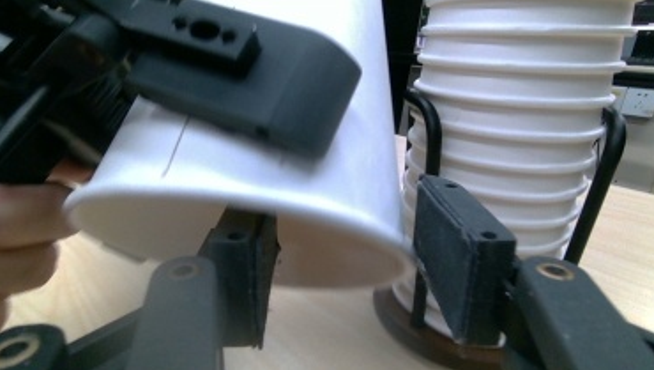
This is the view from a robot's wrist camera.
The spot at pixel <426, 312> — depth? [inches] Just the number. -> 8.0
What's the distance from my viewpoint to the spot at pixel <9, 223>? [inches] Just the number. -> 3.4
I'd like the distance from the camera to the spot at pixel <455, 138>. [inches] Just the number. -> 6.8
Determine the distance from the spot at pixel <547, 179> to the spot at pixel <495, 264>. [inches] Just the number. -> 3.7
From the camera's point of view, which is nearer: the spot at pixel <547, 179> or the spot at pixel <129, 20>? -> spot at pixel <129, 20>
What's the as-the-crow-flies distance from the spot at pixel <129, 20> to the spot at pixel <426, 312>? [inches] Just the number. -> 7.5
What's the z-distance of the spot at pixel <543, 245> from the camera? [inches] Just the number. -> 7.0
